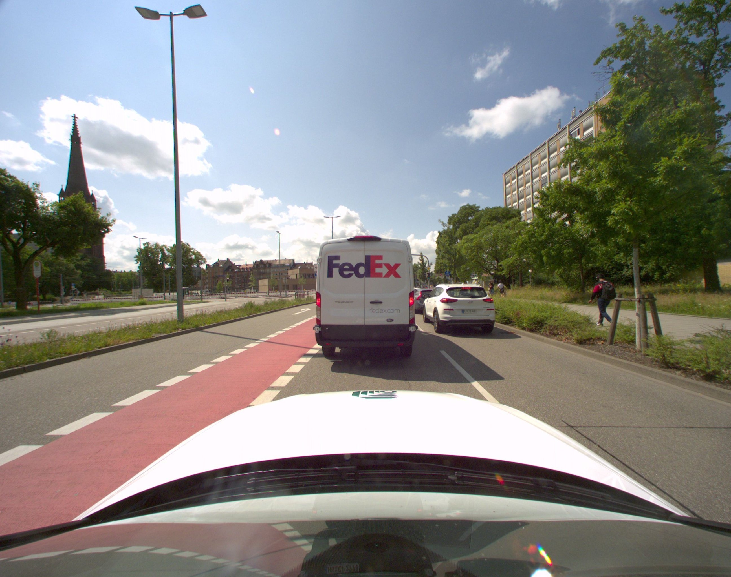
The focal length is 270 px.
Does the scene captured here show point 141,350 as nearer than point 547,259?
Yes

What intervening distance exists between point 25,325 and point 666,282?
43.8 m

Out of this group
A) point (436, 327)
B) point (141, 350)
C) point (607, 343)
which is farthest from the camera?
point (436, 327)

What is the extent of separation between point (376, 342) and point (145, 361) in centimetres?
497

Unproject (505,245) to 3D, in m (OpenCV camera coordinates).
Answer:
(16.57, -4.99, 33.55)

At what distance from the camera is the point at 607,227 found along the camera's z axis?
234 inches

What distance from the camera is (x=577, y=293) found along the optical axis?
662 inches

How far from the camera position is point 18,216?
68.0ft

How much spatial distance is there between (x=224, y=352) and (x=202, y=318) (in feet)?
18.1

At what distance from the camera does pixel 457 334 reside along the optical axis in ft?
29.1

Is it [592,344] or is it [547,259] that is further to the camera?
[547,259]

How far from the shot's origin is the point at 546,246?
16.9m

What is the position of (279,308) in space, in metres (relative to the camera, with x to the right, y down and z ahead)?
(-6.26, 1.45, 18.83)

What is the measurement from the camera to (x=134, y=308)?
22971mm

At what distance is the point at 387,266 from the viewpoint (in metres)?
5.33

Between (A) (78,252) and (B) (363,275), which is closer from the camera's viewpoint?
(B) (363,275)

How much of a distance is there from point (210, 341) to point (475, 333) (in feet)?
26.8

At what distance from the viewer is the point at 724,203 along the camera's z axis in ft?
38.7

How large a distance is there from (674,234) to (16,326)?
33351 mm

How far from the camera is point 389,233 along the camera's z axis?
17.3ft

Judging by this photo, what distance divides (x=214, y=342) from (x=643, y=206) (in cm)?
1046

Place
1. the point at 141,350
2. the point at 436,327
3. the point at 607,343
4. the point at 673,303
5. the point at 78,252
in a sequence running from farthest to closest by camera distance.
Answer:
the point at 78,252 → the point at 673,303 → the point at 436,327 → the point at 141,350 → the point at 607,343

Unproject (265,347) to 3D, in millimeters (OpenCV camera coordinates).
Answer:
(-2699, 1540, 7010)
